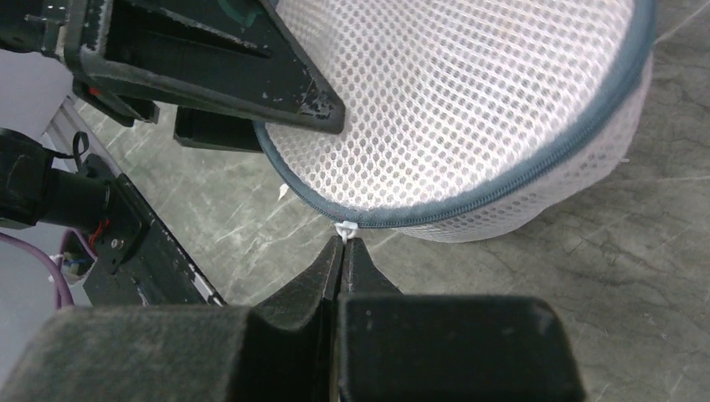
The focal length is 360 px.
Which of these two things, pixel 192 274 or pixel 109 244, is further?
pixel 109 244

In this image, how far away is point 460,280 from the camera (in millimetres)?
235

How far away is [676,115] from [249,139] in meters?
0.24

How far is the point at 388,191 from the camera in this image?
132 mm

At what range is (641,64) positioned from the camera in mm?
112

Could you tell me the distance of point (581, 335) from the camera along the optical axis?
0.20 m

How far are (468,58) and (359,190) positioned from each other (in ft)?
0.20

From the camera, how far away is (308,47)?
16.8 centimetres

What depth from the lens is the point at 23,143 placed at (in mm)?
362

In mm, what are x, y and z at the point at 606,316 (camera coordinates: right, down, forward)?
(132, 63, 194)

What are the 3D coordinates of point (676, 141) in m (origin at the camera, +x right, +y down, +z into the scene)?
(0.176, -0.033, 0.201)

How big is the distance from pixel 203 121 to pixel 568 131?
0.17 metres

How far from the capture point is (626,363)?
18.5 centimetres

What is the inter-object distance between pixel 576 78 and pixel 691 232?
0.455 ft

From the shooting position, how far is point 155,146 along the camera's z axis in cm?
45.0

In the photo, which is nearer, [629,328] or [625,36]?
[625,36]

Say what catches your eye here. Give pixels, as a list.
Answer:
- mesh (468, 92)

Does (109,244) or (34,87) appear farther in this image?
(34,87)
